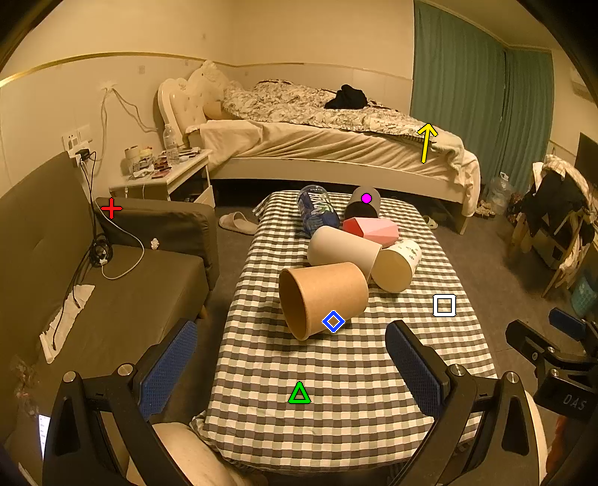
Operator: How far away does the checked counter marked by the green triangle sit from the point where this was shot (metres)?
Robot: 0.222 meters.
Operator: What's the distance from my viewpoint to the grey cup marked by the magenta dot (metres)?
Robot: 0.432 meters.
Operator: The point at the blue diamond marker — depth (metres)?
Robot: 0.250 meters.
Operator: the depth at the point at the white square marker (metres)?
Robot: 0.309 meters.
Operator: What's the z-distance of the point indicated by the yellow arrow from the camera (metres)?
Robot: 1.360 meters.
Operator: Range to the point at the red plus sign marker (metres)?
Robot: 0.666 meters.
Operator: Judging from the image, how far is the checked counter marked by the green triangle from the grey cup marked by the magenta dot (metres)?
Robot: 0.367 meters.
